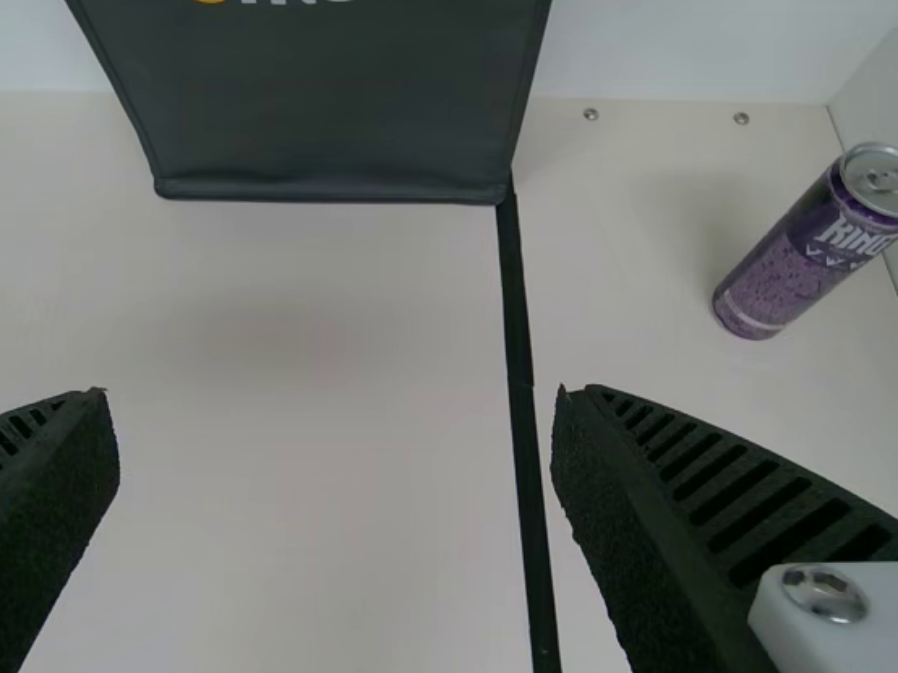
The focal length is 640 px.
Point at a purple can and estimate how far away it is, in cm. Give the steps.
Pixel: (804, 248)
Endpoints: (788, 213), (845, 277)
Size in the image = sqrt((845 - 788)^2 + (277 - 213)^2) = 86 px
Actual size ≈ 5.3 cm
Depth = focal length * actual size / size in the image = 640 * 5.3 / 86 = 39.4 cm
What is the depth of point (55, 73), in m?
0.57
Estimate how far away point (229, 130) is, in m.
0.48
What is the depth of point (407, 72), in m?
0.43
